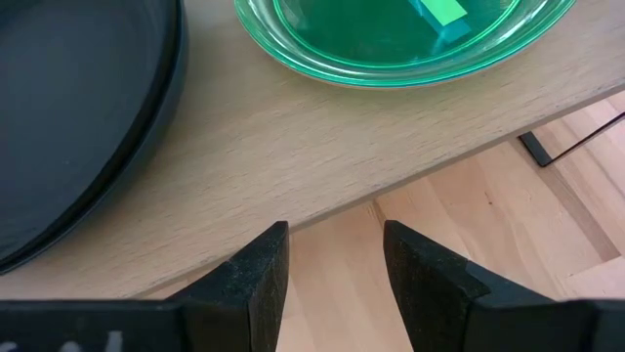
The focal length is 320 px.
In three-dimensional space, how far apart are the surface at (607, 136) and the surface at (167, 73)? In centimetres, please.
Approximately 31.5 cm.

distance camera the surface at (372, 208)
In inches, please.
About 10.4 in from the camera.

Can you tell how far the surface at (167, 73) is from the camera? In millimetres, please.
I'd estimate 129 mm.

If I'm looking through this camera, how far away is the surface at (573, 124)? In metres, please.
Close to 0.254 m.

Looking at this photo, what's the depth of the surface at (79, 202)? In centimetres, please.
It's about 11.3 cm away.

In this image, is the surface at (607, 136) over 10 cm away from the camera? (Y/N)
Y.

